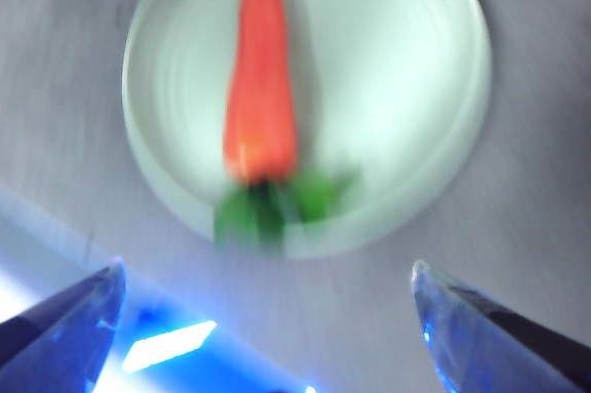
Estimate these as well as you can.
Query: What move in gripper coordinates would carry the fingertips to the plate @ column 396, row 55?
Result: right 7.1 cm, up 4.7 cm, forward 15.2 cm
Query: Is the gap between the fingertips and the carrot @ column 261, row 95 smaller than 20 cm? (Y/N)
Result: Y
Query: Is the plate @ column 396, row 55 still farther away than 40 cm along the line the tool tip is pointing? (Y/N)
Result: N
